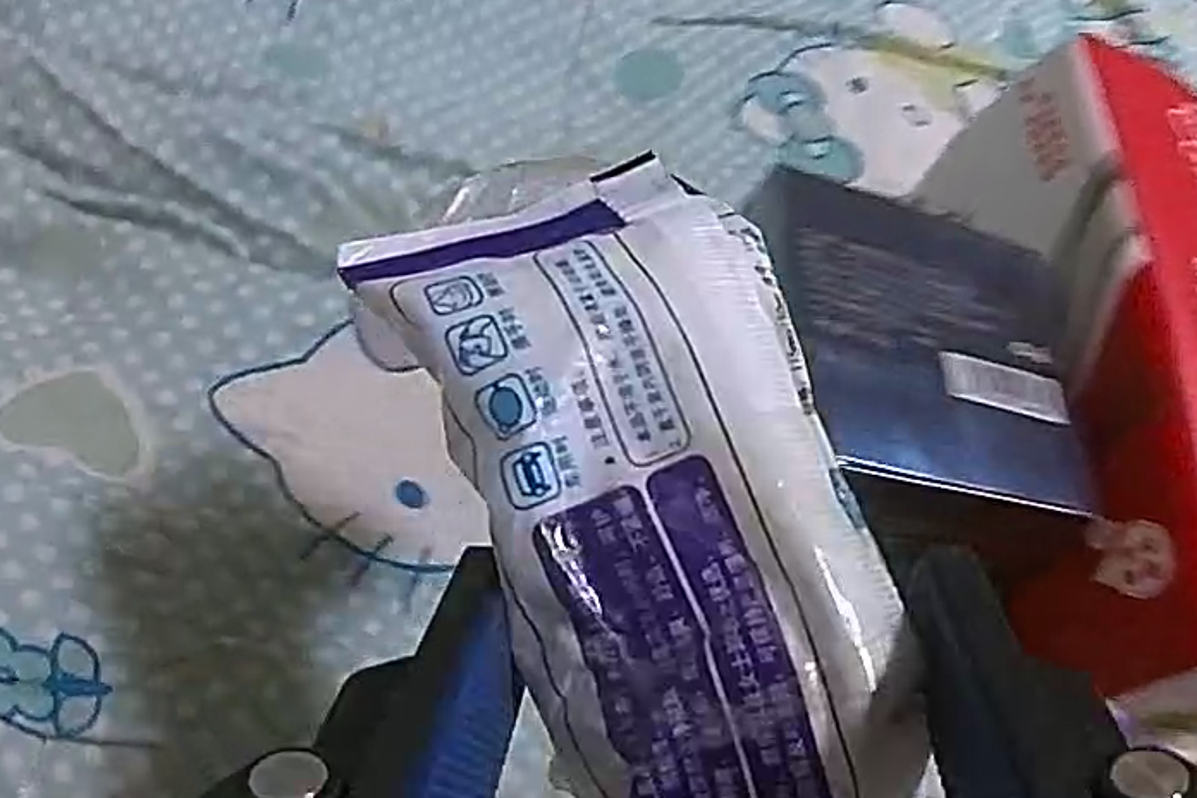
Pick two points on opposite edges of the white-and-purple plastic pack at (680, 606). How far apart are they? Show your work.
Actual size: about 4.0 cm
Endpoints: (518, 662), (871, 541)
Apparent size = sqrt((871 - 518)^2 + (662 - 541)^2) = 373 px
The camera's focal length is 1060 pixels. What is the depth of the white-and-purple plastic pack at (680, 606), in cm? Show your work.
Depth = focal length * actual size / apparent size = 1060 * 4.0 / 373 = 11.4 cm
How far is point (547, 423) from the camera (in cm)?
11.2
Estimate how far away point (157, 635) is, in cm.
15.9
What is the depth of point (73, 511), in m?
0.16
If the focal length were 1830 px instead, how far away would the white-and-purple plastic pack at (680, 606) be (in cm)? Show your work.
Depth = focal length * actual size / apparent size = 1830 * 4.0 / 373 = 19.6 cm
